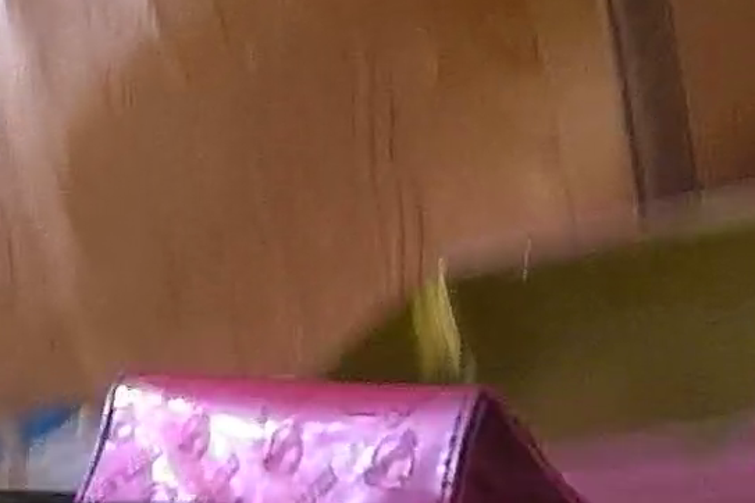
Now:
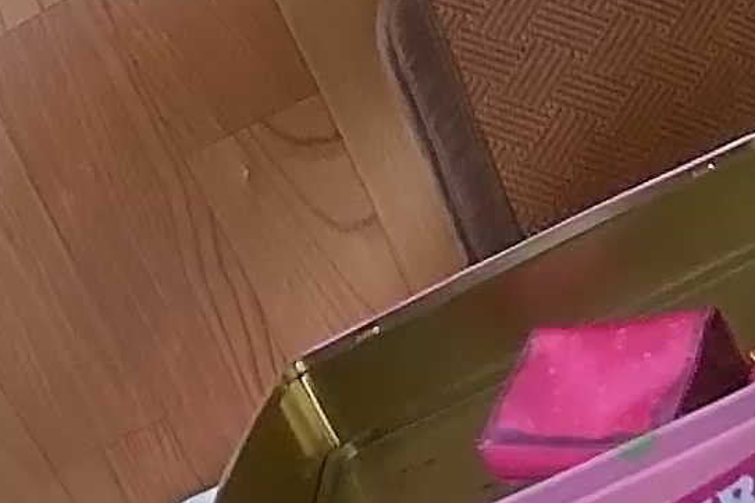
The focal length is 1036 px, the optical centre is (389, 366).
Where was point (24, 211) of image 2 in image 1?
[207, 57]
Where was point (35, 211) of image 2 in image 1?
[218, 60]
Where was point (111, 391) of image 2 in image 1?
[254, 253]
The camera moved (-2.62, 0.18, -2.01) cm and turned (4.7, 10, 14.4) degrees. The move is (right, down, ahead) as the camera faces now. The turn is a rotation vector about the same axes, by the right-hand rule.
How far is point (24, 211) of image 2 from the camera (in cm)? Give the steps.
Match in image 1: (207, 57)
Lens distortion: too large to triangulate
Depth by eye ≈ 59.6 cm
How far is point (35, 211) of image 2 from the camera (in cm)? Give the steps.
Match in image 1: (218, 60)
Lens distortion: too large to triangulate
Depth by eye ≈ 59.6 cm
